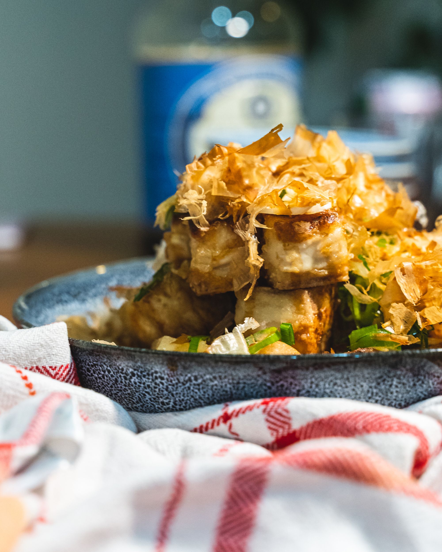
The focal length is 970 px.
What does the chopped green onion at column 368, row 340 measure across, in mm? Roughly is fine.
8 mm
What's the camera depth reading for the chopped green onion at column 368, row 340, in mm? Roughly is fine.
345 mm
How far into the scene is the fried tofu cube at column 170, row 313, counting from the camera, in mm? Roughly is fine.
371 mm
